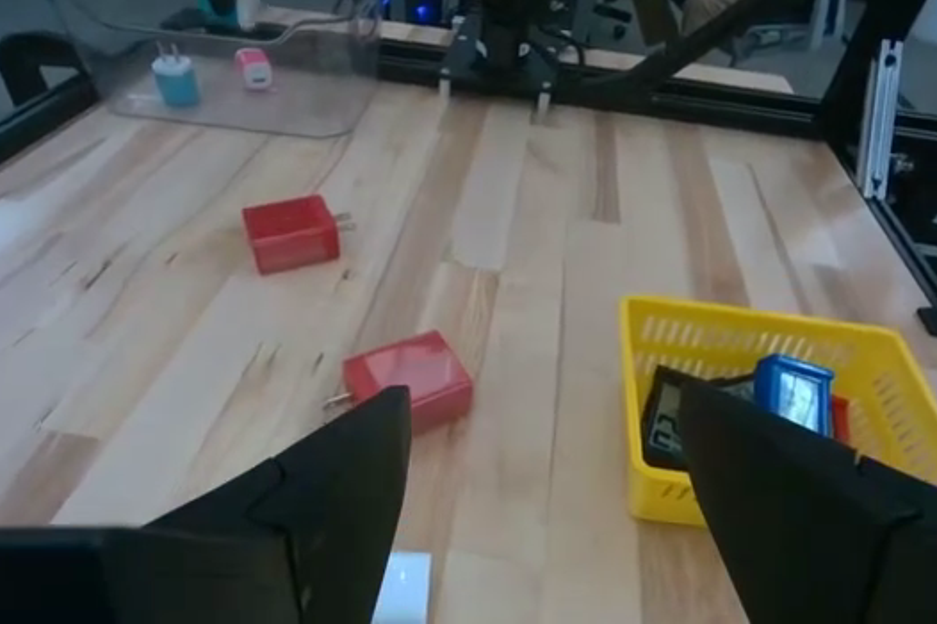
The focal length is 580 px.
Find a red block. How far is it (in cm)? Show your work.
Location: (293, 230)
Edges: (250, 242), (335, 223)
Size in pixels = sqrt((335 - 250)**2 + (242 - 223)**2) = 87 px
True size ~ 5.5 cm
Distance from the camera = focal length * true size / size in pixels = 580 * 5.5 / 87 = 36.7 cm
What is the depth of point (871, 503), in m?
0.061
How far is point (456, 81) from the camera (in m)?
0.616
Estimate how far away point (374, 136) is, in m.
0.542
